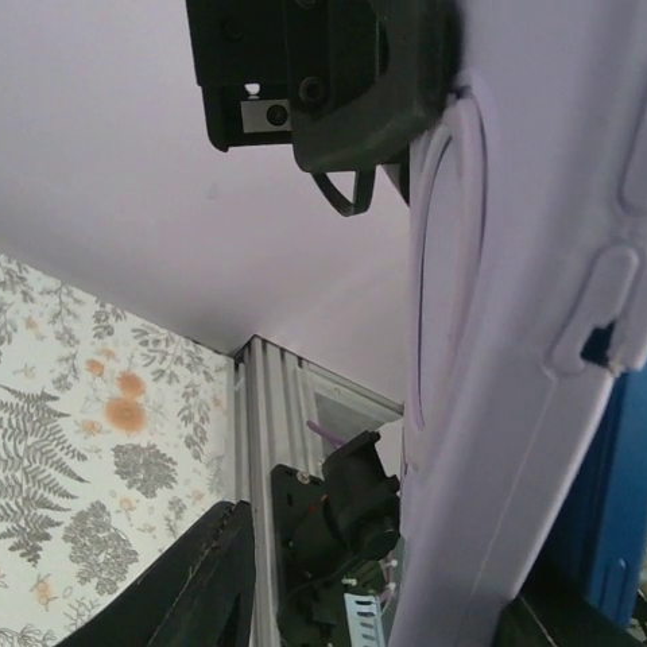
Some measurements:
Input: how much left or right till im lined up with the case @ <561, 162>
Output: 17 mm to the right
